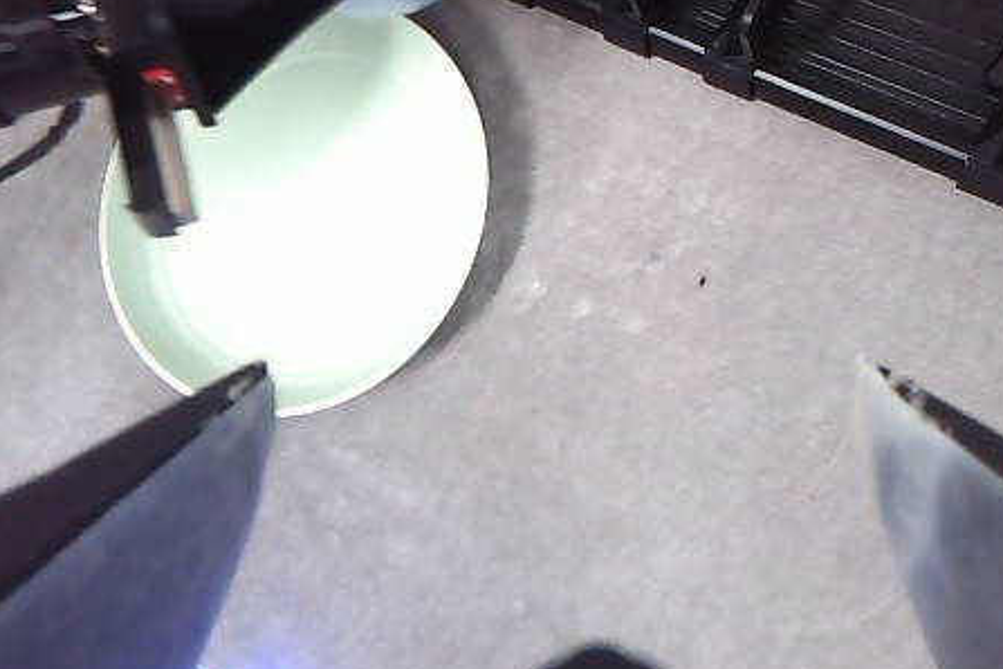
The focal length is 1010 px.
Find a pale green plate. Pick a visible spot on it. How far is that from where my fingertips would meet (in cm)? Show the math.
Where the fingertips would meet: at (584, 389), depth ≈ 13.4 cm
Pale green plate: at (321, 266), depth ≈ 47.9 cm
Forward = object depth - fingertip depth = 47.9 - 13.4 = 34.5 cm
Right of the fingertips ≈ -12.5 cm
Down from the fingertips ≈ 0.8 cm
Total distance = sqrt(forward^2 + right^2 + down^2) = sqrt(34.5^2 + (-12.5)^2 + 0.8^2) = 36.7 cm
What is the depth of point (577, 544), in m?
0.423
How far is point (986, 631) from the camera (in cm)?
10.3
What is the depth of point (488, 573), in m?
0.431
